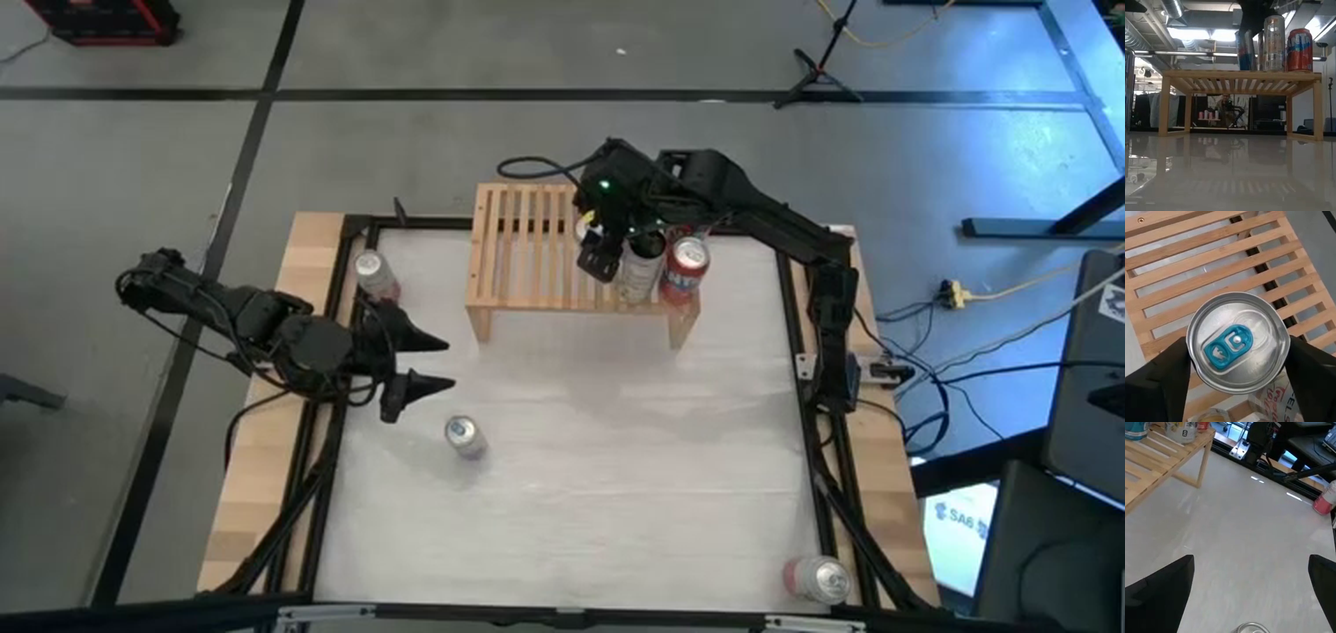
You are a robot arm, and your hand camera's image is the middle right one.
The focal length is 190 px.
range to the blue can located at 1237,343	9.4 cm.
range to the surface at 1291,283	26.6 cm.
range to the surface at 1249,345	9.4 cm.
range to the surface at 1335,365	7.5 cm.
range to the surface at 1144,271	24.7 cm.
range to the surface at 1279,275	26.5 cm.
